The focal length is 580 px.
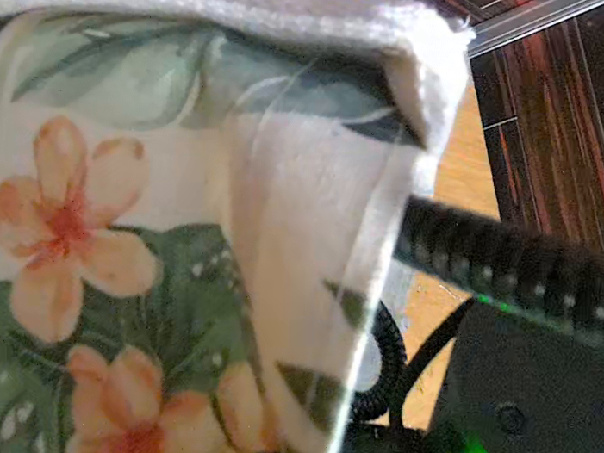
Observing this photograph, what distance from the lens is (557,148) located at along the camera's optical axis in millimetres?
870

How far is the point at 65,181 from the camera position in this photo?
11.0 centimetres

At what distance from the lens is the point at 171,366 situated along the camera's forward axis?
101mm

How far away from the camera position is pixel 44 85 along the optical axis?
0.11 metres

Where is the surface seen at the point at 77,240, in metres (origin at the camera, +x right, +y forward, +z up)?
(-0.043, 0.108, -0.002)

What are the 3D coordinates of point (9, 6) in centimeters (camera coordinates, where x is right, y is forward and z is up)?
(-6.3, 11.6, 4.4)

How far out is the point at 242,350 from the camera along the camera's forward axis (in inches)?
3.76

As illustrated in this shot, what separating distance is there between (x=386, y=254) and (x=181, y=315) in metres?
0.04

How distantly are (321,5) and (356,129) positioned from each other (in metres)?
0.02

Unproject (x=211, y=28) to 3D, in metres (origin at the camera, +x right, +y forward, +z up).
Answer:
(-0.018, 0.108, 0.036)

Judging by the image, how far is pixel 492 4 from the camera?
842mm

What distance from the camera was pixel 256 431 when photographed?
0.09 metres

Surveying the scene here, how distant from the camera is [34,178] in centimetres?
11.2

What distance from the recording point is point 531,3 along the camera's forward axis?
85.3cm
